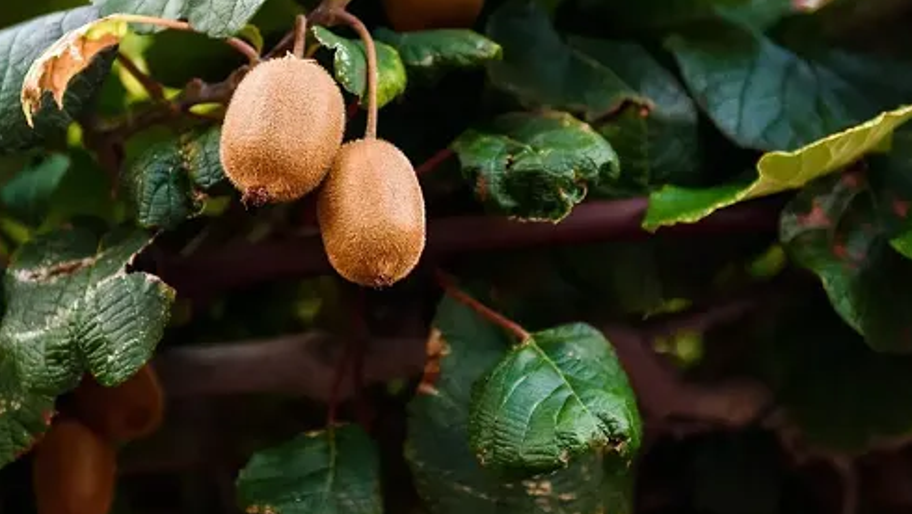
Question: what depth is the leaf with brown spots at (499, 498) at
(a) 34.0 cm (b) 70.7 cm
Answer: (b) 70.7 cm

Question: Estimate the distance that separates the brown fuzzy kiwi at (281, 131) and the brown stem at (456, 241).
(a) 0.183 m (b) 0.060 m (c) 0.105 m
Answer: (a) 0.183 m

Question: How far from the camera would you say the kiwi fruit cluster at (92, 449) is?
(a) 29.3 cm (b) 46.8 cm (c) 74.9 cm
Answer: (c) 74.9 cm

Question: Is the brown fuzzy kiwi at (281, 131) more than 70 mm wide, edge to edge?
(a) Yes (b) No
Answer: (b) No

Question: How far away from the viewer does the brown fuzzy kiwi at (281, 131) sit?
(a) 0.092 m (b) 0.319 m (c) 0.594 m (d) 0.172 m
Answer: (c) 0.594 m

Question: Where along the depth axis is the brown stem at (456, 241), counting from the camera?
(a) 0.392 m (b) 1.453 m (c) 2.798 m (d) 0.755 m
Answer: (d) 0.755 m

